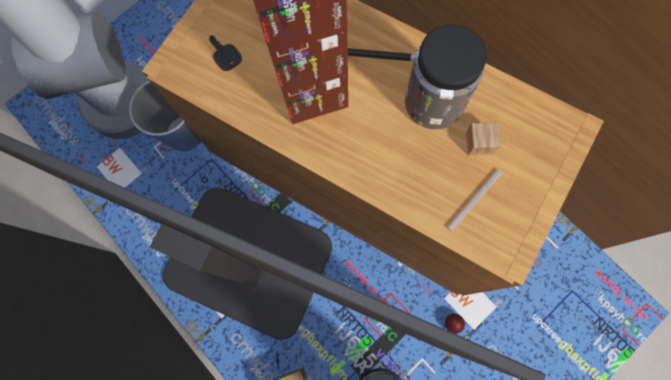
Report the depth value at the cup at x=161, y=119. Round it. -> around 77 centimeters
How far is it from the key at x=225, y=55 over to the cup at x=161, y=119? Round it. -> around 28 centimeters
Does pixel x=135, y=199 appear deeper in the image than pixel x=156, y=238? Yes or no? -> no
